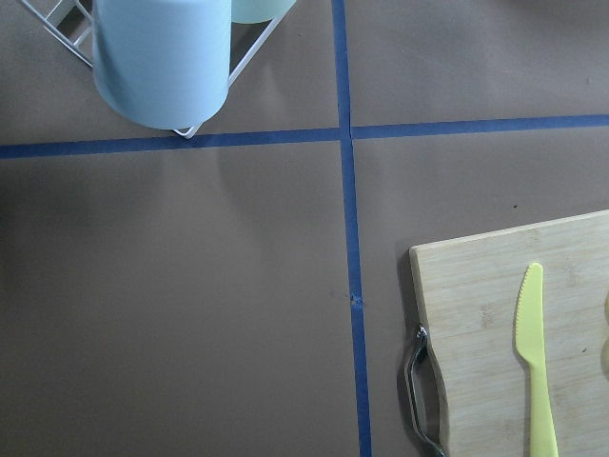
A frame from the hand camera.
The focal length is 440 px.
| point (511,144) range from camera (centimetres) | 36 |
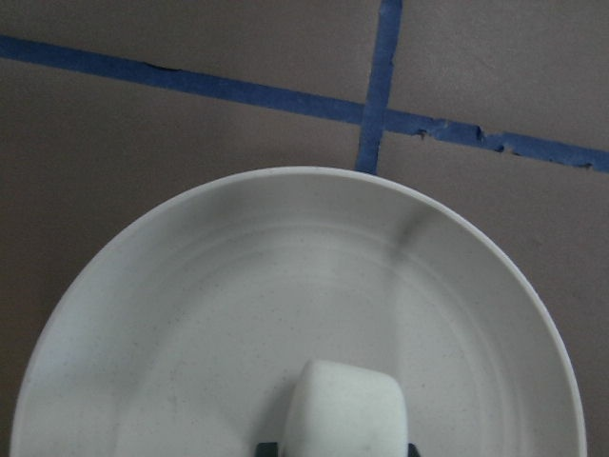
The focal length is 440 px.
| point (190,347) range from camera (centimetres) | 18 |
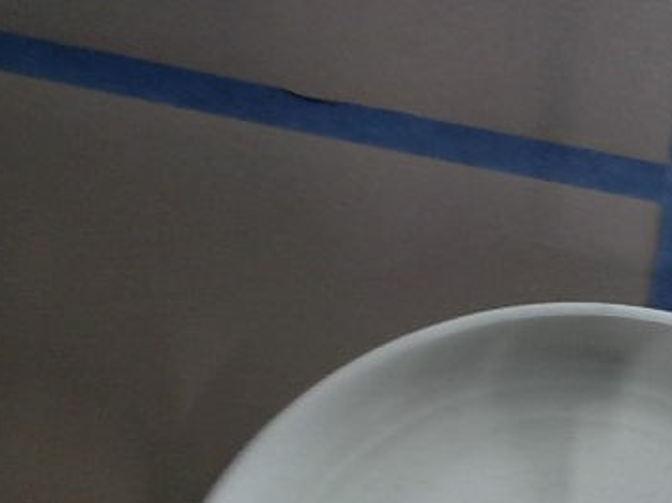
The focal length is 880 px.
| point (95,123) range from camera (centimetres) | 25 |
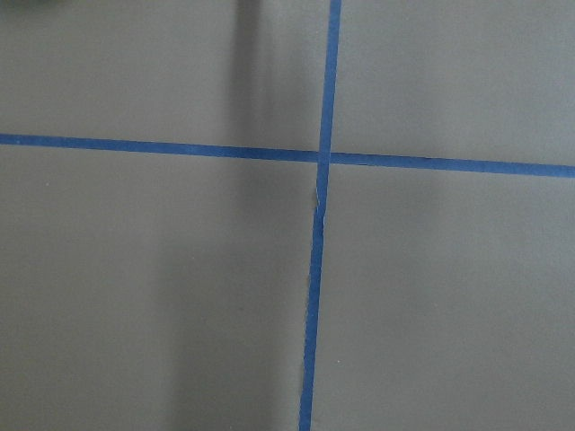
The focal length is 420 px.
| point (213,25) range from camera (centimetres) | 39 |
